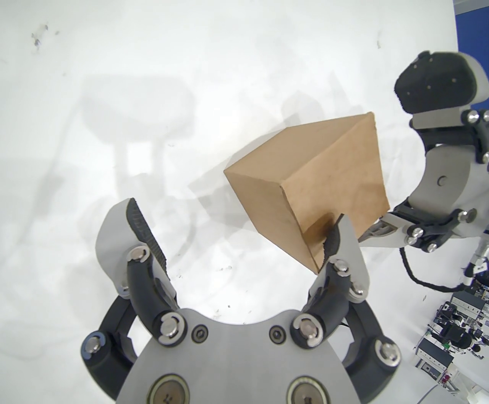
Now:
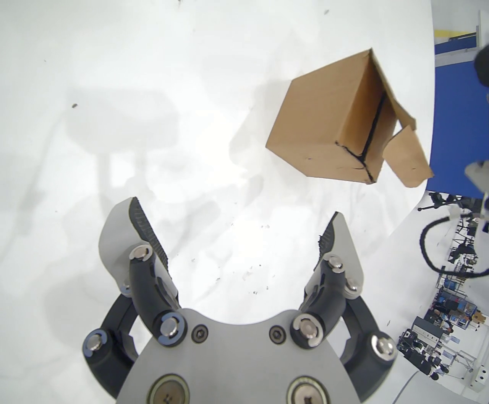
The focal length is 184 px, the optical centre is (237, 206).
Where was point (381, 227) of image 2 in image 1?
hidden
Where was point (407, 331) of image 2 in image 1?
[445, 304]
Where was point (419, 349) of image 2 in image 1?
[459, 322]
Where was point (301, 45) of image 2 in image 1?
[235, 38]
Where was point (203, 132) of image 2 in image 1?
[111, 192]
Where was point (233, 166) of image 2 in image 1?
[164, 217]
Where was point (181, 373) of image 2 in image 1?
on the gripper
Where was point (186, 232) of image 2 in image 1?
hidden
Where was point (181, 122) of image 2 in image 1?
[79, 189]
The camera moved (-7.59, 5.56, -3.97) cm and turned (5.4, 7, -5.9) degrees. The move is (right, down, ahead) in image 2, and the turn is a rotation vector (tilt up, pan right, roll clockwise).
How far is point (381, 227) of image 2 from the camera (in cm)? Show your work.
In image 1: hidden, so can't triangulate
Depth ≈ 40.4 cm
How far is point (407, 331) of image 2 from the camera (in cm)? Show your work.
In image 1: (445, 304)
Lens distortion: too large to triangulate
Depth ≈ 443.5 cm
